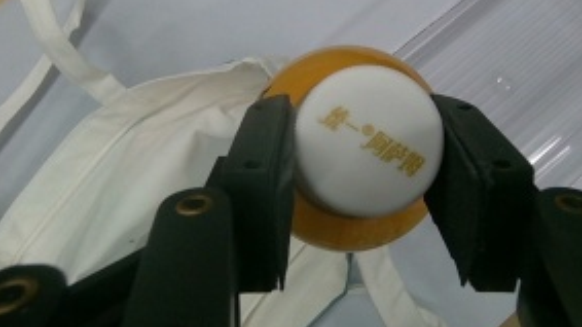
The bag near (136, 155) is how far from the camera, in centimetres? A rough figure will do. Somewhere near 32 centimetres.
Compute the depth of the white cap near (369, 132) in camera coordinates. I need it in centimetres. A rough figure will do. That's 9 centimetres.
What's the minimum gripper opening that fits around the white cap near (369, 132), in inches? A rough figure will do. About 1 inch.
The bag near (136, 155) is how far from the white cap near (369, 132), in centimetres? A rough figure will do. The distance is about 27 centimetres.
